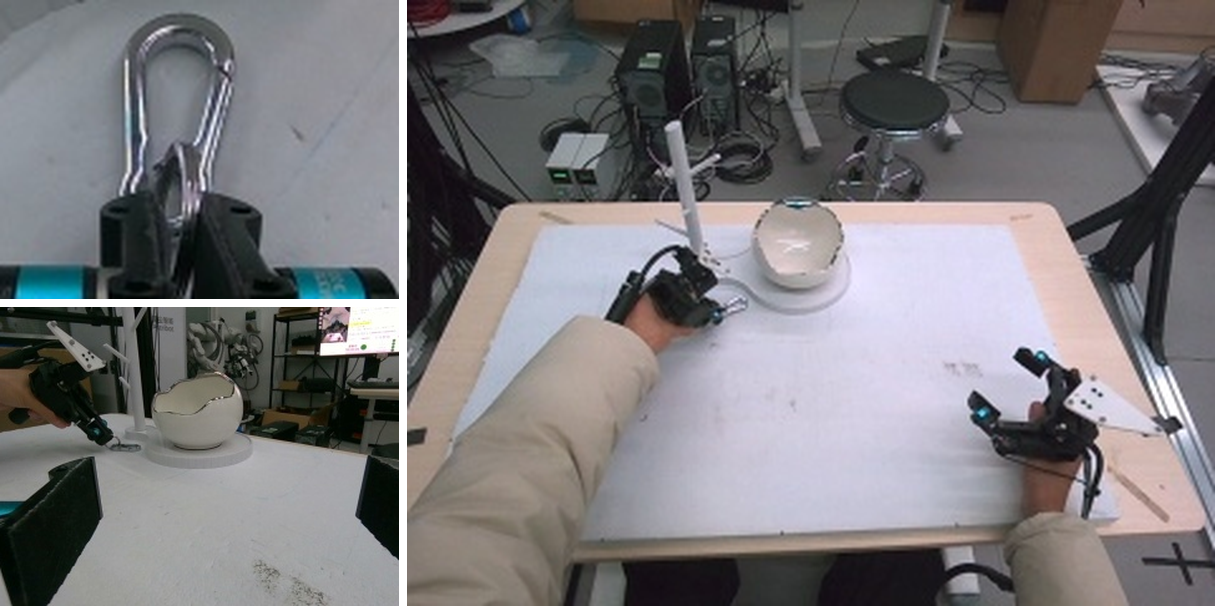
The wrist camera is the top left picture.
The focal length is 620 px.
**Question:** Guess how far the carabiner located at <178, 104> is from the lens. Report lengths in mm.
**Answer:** 132 mm, roughly.

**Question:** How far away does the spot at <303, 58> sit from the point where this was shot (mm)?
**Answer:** Approximately 135 mm.

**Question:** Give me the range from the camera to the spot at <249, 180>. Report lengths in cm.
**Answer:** Around 12.6 cm.

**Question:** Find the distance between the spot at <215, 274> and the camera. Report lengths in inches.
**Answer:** That's 3.4 in.

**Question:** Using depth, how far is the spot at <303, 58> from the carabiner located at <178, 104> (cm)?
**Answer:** Looks like 2.7 cm.

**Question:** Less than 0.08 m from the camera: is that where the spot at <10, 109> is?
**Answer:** No.

